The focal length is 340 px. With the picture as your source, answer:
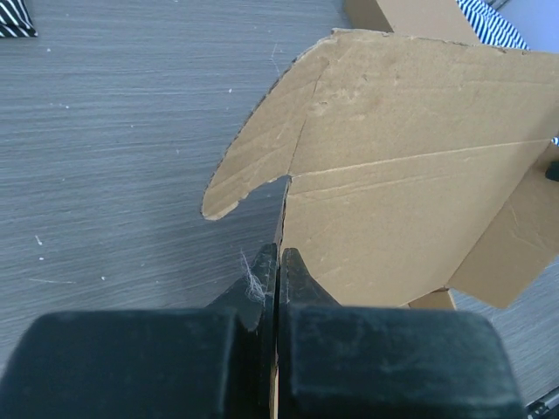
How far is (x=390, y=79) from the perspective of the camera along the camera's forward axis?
5.30 inches

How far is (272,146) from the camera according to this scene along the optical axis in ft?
0.400

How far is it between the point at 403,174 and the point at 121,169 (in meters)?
0.292

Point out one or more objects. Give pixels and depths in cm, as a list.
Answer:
- cardboard (410, 166): 18.6 cm

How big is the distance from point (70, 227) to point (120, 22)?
259 mm

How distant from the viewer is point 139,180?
1.189ft

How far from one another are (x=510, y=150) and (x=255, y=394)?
0.249 metres

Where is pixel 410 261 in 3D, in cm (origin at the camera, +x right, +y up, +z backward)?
(10.2, -3.9, -26.6)

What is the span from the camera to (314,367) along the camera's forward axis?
0.111 ft

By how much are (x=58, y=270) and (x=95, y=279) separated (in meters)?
0.033

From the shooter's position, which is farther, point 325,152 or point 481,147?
point 481,147

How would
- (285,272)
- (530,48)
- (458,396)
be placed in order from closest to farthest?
(458,396)
(285,272)
(530,48)

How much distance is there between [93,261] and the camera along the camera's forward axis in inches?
12.76

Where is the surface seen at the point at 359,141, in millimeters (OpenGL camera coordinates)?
(35, 30, -150)

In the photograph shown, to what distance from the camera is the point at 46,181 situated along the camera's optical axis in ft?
1.084

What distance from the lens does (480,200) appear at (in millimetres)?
262

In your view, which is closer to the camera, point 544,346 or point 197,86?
point 197,86

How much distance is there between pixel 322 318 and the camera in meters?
0.034
